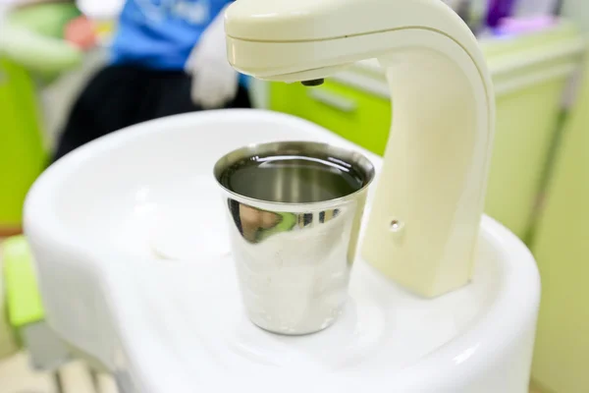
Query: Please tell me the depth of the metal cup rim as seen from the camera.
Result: Looks like 0.375m.
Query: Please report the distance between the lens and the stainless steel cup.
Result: I'd estimate 0.330m.
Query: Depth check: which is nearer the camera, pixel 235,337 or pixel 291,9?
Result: Pixel 291,9.
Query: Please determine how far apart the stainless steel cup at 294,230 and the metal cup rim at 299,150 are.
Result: Around 0.057m.
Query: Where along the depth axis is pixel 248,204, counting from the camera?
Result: I'd estimate 0.330m.
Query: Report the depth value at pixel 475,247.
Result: Depth: 0.377m.
